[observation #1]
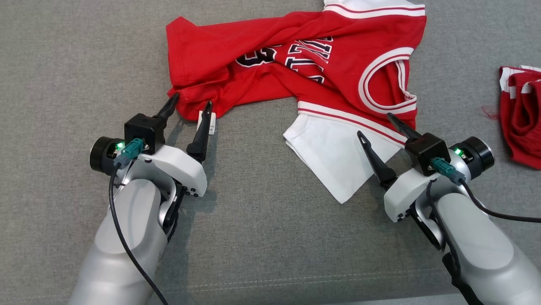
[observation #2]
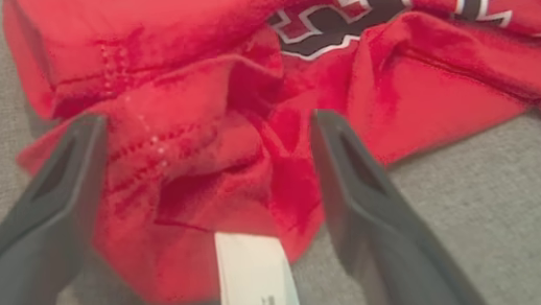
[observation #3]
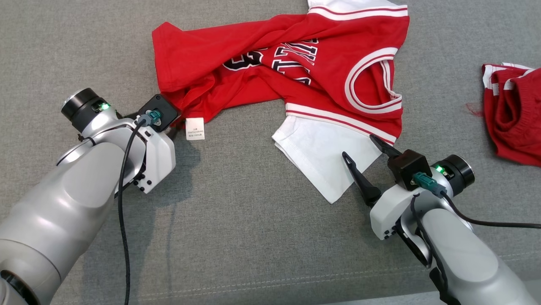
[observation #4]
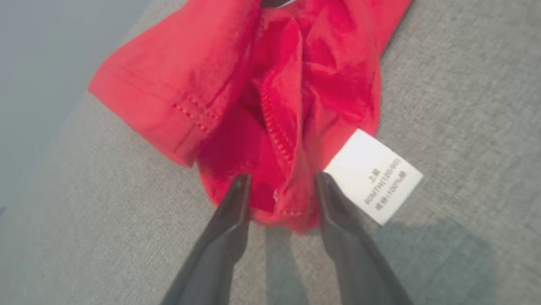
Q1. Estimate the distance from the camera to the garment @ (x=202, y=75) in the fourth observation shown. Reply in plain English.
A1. About 9.9 centimetres from the camera.

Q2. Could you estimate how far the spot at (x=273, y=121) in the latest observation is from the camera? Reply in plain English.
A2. Roughly 10.6 centimetres.

